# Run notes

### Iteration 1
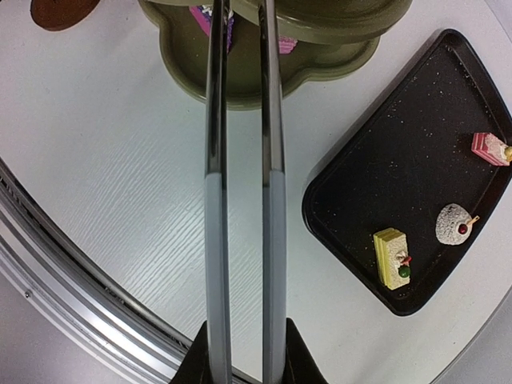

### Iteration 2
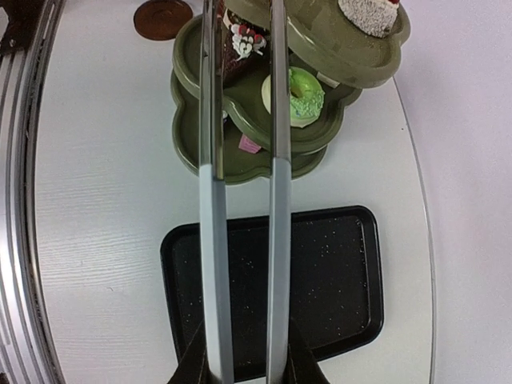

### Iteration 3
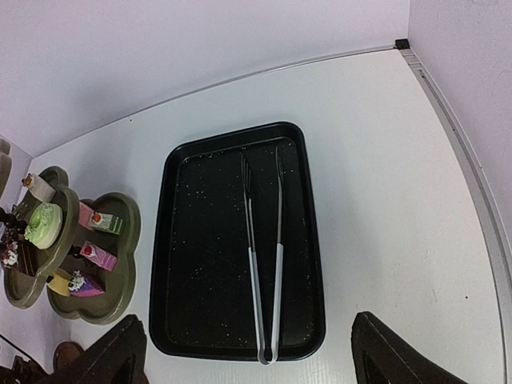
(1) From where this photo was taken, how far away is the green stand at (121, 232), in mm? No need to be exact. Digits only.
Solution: 450
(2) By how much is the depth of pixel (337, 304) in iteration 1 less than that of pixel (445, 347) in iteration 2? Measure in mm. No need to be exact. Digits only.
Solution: 131
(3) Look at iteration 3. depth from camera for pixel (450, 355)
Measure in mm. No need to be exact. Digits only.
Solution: 231
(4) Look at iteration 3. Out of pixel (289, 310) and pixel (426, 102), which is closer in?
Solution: pixel (289, 310)
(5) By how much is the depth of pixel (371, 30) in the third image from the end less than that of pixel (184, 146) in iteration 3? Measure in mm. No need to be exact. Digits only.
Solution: 334
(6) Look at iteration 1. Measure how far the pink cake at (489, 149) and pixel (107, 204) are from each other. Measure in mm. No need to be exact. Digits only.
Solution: 478
